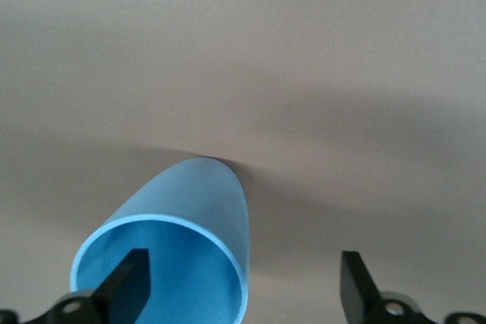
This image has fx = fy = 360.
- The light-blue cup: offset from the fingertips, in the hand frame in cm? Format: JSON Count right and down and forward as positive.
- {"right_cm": -2.6, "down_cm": -2.4, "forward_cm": -0.5}
